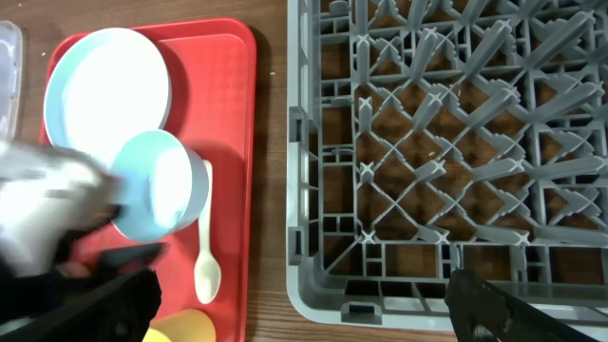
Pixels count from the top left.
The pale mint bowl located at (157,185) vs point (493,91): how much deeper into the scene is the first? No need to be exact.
roughly 0.08 metres

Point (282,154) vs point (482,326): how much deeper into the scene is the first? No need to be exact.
roughly 0.27 metres

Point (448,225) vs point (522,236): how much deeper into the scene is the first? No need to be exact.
roughly 0.09 metres

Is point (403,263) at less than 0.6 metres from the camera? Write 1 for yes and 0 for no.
1

